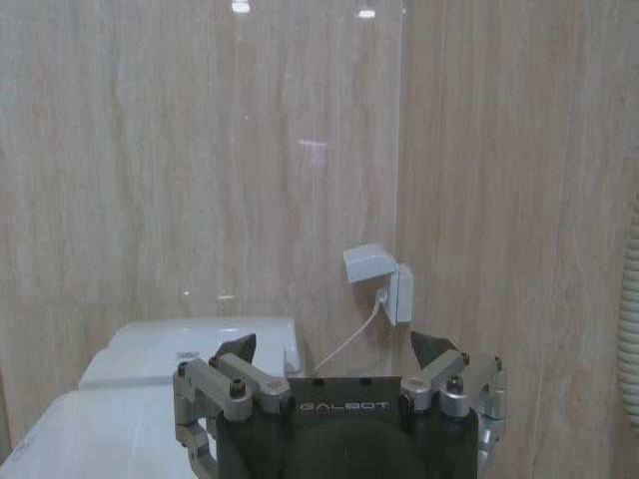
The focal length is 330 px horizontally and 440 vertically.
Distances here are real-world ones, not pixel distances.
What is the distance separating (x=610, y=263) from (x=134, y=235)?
935mm

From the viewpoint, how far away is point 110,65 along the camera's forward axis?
799mm

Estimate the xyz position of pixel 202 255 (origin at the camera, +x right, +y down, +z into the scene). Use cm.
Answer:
(-31.8, 2.5, 86.3)

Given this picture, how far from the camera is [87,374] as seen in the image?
608 millimetres

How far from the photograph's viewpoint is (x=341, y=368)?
90.9 centimetres

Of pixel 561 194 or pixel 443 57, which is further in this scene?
pixel 443 57

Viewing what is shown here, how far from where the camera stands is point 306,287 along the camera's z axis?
35.08 inches

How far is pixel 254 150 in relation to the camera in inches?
32.90

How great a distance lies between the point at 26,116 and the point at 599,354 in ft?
3.835

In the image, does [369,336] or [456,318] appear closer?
[456,318]

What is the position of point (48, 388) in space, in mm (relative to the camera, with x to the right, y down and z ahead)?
(-755, 302, 892)

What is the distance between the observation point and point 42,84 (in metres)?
0.805

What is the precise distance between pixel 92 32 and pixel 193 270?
50.1 centimetres

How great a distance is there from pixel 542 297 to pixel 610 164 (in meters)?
0.131

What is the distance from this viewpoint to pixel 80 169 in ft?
2.696

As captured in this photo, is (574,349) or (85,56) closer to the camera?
(574,349)

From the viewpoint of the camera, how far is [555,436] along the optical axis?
0.361 metres

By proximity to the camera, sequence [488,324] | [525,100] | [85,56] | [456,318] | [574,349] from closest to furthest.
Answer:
[574,349] < [525,100] < [488,324] < [456,318] < [85,56]

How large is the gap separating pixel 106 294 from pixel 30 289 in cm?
19.8

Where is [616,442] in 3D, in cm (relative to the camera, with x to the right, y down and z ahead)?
(26.9, 13.7, 29.5)

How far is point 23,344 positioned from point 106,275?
27.7cm

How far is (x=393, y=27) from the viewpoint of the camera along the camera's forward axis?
832 millimetres

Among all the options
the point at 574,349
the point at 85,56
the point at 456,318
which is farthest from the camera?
the point at 85,56
